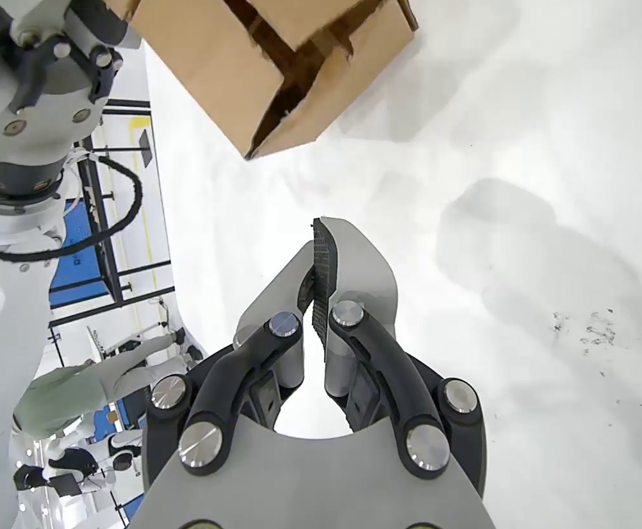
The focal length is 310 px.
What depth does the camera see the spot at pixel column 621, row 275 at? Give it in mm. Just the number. 116
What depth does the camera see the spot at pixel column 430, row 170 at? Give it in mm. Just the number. 167
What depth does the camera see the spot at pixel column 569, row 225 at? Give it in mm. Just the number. 125
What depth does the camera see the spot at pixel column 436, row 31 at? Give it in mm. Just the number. 141
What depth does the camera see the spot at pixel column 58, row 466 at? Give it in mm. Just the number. 2174
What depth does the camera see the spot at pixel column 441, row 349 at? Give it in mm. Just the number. 195
